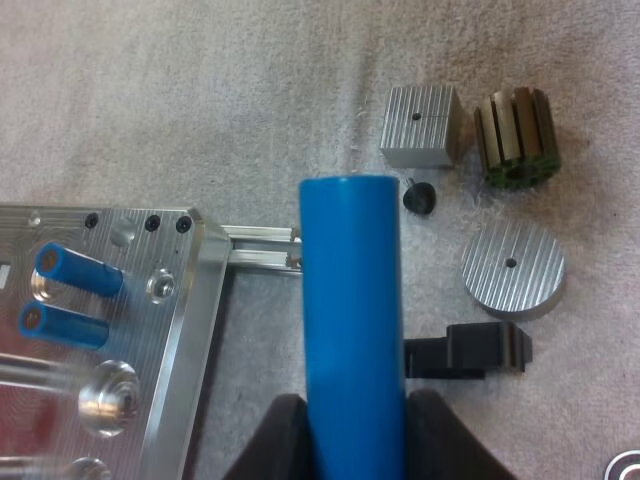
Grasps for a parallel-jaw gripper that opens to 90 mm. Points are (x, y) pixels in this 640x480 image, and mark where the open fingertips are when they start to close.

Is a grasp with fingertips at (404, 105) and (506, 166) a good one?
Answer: No

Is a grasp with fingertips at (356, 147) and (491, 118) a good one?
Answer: No

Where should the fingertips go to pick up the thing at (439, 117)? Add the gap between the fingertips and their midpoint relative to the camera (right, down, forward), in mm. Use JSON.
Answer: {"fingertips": [[378, 176], [471, 93]], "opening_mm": 72, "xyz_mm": [54, -68, 358]}

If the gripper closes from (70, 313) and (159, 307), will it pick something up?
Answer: No

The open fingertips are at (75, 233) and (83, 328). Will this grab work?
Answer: No

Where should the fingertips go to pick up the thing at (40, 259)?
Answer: [[68, 297], [107, 246]]

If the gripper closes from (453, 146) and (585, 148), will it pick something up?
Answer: No

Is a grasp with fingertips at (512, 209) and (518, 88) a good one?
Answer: Yes

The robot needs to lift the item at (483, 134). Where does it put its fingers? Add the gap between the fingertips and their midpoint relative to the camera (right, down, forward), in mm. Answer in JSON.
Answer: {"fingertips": [[478, 197], [555, 97]], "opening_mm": 69, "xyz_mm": [101, -57, 334]}

